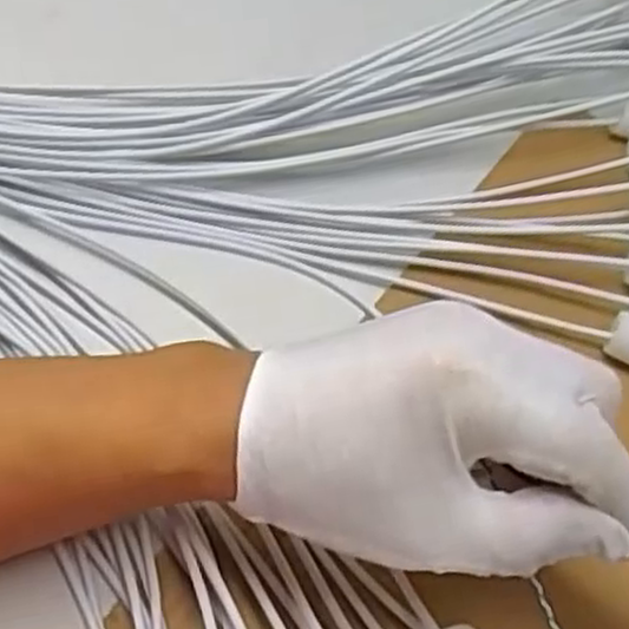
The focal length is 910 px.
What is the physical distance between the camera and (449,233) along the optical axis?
0.434 meters

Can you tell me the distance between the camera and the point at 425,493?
254mm

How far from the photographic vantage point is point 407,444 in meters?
0.251

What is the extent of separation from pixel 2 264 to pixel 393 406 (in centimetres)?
24.6

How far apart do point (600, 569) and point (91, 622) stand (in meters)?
0.196

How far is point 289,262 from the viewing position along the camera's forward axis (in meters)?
0.440

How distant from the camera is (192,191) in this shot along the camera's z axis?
0.454 m

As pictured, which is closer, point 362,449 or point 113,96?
point 362,449

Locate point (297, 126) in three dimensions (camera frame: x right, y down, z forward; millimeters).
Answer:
(-7, -92, 457)

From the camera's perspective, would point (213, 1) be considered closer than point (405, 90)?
No

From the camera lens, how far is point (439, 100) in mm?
464

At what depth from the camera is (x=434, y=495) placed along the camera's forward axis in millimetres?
255

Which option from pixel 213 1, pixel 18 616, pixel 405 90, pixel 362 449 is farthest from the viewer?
pixel 213 1

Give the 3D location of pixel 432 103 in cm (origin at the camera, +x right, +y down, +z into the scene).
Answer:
(6.1, -10.6, 46.3)

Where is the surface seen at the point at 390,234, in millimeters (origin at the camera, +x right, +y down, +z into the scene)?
(37, -38, 437)

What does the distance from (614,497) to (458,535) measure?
4.8 cm

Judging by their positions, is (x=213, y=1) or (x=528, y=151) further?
(x=213, y=1)

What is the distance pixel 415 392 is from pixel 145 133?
10.27 inches

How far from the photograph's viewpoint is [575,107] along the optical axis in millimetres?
467

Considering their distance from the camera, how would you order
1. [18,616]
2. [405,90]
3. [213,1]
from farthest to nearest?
[213,1]
[405,90]
[18,616]

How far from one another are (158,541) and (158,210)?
0.168m

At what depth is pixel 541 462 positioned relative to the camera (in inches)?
9.92

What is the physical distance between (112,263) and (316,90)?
13.0 cm
